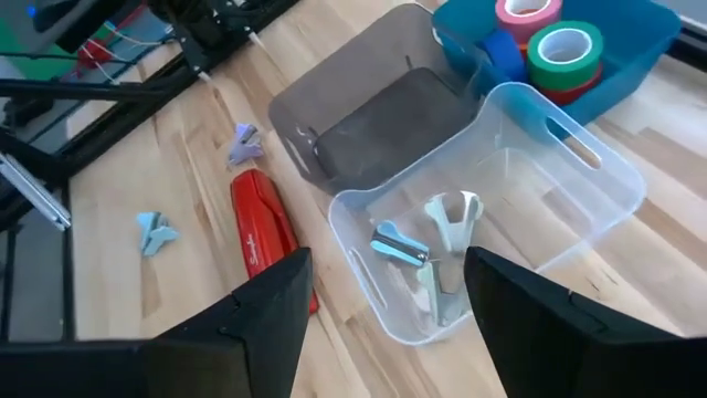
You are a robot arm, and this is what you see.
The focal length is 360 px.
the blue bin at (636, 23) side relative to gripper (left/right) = Right
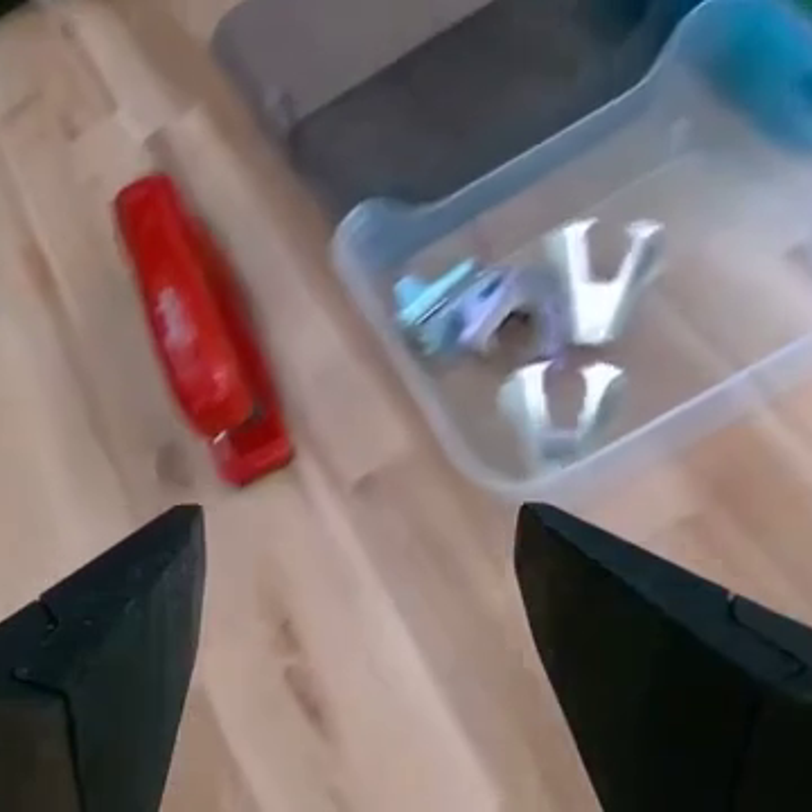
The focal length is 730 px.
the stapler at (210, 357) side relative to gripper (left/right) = Left
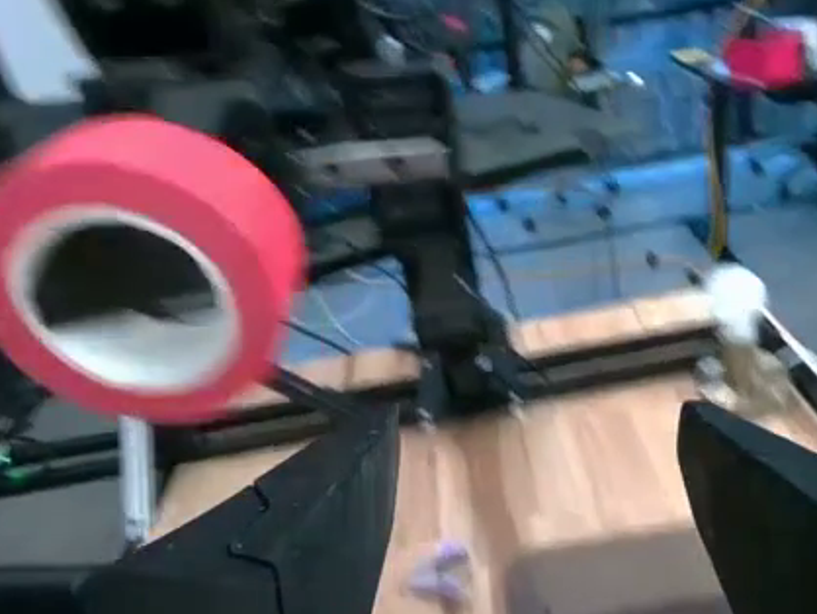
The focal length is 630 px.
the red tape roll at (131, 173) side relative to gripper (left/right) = Left
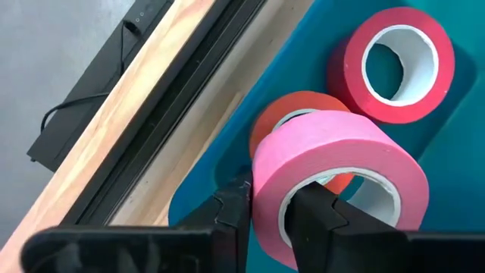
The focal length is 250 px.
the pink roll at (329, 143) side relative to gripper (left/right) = Right
